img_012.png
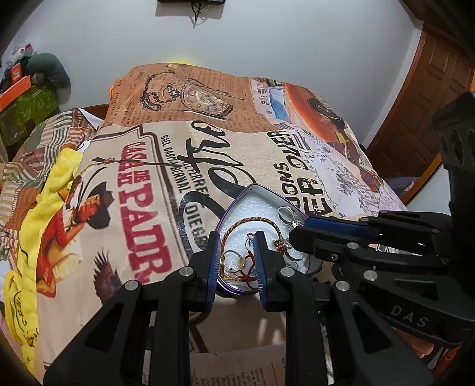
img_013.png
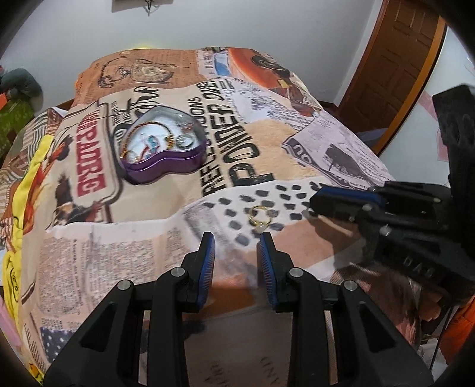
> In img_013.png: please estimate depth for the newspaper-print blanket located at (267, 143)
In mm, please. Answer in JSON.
{"estimate_mm": 206}
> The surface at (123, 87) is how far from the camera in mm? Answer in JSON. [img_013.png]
{"estimate_mm": 310}
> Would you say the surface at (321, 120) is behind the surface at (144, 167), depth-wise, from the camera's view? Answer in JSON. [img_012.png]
{"estimate": true}
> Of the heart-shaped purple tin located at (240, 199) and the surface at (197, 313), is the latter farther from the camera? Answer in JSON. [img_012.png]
{"estimate": false}
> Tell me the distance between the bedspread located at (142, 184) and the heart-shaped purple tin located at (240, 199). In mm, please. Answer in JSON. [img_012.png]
{"estimate_mm": 103}
